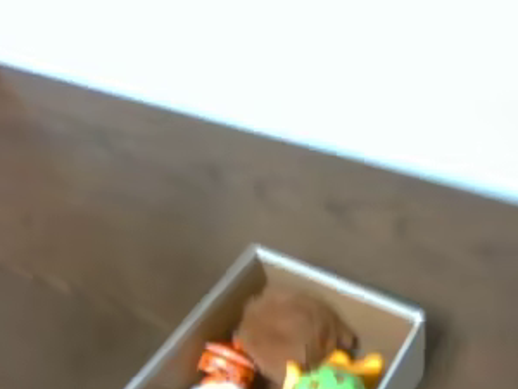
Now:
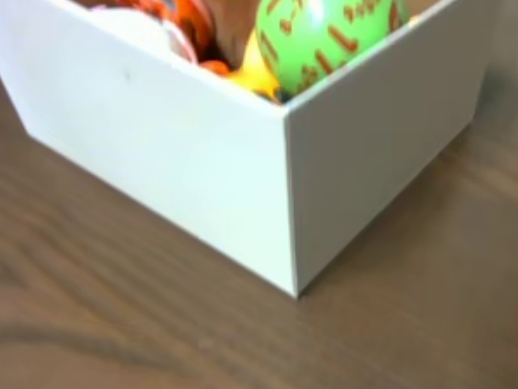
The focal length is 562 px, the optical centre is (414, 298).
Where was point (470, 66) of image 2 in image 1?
[413, 367]
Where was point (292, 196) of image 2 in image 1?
out of view
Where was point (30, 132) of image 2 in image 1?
out of view
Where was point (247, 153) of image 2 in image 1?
out of view
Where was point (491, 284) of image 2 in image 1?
out of view
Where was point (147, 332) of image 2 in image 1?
out of view
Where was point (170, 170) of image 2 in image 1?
out of view
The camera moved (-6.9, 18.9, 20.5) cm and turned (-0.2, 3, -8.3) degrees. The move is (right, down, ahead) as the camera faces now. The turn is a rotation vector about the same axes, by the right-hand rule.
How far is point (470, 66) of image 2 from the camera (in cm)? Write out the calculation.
Match in image 1: (413, 367)
Lens distortion: small
Without the rotation = (413, 367) rotated by (0.2, -3, 8.3) degrees = (374, 362)
Disparity in y = 362 − 66 = 296 px
Pixels from centre = 362 − 298 = 64 px
Depth = (focal length × move down − pixels from centre × move ahead) ÷ disparity = (562 × 18.9 − 64 × 20.5) ÷ 296 = (10621.8 − 1312) ÷ 296 = 9309.8 ÷ 296 = 31.5 cm
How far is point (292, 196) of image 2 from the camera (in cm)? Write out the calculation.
Match in image 1: out of view, so can't triangulate
Depth by eye ≈ 21.4 cm
